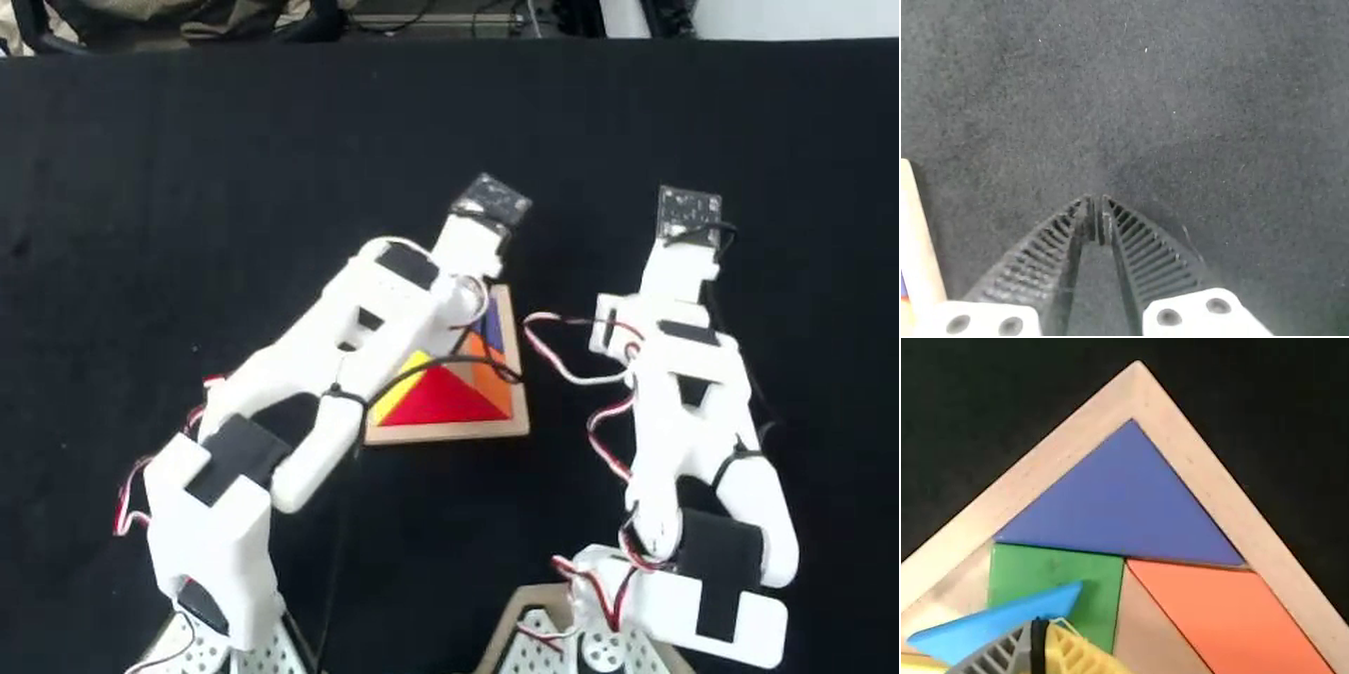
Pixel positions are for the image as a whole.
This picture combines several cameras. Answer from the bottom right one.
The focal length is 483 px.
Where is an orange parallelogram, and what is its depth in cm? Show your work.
Location: (1234, 627)
Opposite edges: (1205, 663), (1279, 603)
Size in the image = √((1279 − 1205)² + (663 − 603)²) = 95 px
Actual size ≈ 2.4 cm
Distance = focal length × actual size ÷ size in the image = 483 × 2.4 ÷ 95 = 12.2 cm
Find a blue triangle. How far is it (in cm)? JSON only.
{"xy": [1122, 501], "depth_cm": 12.0}
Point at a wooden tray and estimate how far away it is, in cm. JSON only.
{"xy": [1202, 474], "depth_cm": 11.7}
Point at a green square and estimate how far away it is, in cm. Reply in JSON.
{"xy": [1054, 581], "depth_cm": 12.5}
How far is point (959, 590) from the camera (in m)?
0.127
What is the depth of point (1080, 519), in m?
0.121
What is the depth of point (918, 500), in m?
0.122
